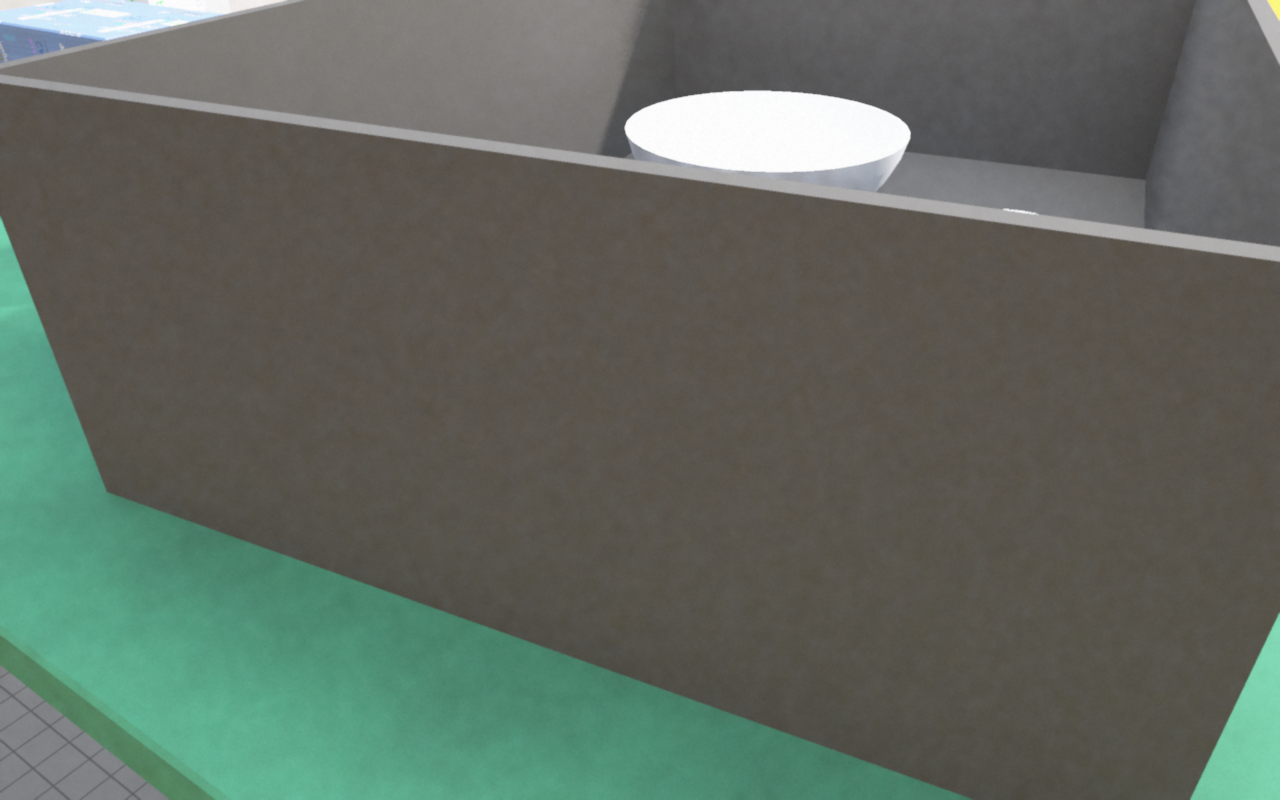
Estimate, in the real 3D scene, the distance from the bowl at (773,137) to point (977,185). 6.2 inches
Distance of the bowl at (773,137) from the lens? 27.5 inches
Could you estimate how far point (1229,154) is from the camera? 14.0 inches
